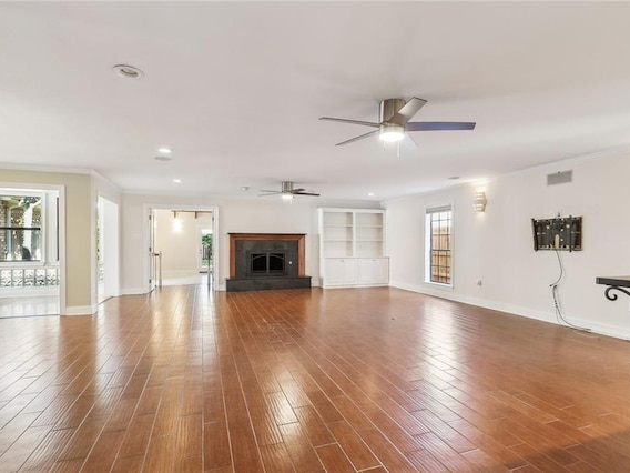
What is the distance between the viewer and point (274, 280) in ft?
29.0

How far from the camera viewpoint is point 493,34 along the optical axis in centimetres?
190

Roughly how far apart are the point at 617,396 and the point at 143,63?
4.35 meters

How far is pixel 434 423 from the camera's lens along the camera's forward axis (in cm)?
228

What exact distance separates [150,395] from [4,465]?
0.92 m

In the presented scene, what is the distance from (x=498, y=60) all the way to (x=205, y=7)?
1.84m

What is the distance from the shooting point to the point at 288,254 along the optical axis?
9.22m

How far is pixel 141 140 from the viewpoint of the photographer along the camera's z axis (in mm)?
3939

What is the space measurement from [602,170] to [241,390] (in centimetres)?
533

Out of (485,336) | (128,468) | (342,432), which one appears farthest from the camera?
(485,336)

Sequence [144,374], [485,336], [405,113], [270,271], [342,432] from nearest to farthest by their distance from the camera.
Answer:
1. [342,432]
2. [405,113]
3. [144,374]
4. [485,336]
5. [270,271]

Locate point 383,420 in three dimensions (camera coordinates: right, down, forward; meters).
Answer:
(0.48, 1.29, 2.32)

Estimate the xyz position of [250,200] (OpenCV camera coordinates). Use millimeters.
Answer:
(-1776, -988, 9027)

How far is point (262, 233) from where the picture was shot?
903 cm

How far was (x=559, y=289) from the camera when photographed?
5.02 meters

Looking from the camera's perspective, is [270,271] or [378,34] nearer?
[378,34]

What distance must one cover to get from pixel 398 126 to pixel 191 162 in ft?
11.5

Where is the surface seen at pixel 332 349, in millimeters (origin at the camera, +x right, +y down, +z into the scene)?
(200, 1313, 3847)

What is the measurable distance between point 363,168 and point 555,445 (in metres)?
4.30

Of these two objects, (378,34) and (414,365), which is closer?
(378,34)

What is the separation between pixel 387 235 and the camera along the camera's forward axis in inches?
379

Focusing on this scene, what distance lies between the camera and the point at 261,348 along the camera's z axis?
12.7ft

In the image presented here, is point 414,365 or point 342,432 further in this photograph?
point 414,365
